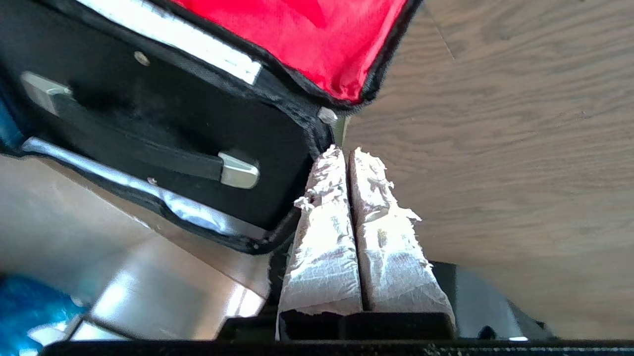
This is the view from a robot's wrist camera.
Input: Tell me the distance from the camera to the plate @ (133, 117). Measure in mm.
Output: Not in view
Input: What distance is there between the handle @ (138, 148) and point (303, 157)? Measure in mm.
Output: 138
